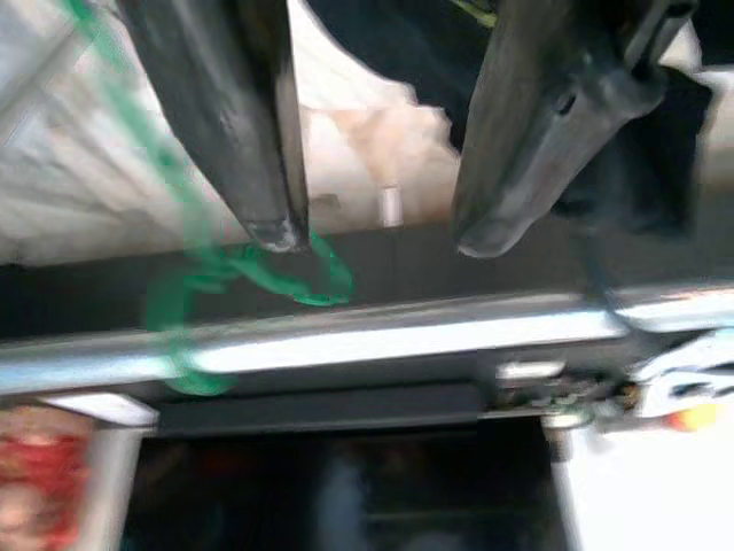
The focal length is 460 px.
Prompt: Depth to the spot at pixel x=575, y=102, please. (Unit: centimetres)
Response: Looks like 6.6 cm.

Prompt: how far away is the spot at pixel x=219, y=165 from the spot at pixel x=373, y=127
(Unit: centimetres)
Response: approx 105.5 cm

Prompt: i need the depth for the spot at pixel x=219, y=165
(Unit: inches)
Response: Estimated at 2.7 in.

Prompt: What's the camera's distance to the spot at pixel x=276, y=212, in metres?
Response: I'd say 0.080 m.

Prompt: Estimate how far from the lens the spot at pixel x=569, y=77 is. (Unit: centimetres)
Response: The depth is 6.5 cm.

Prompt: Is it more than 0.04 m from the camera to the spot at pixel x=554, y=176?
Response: Yes.

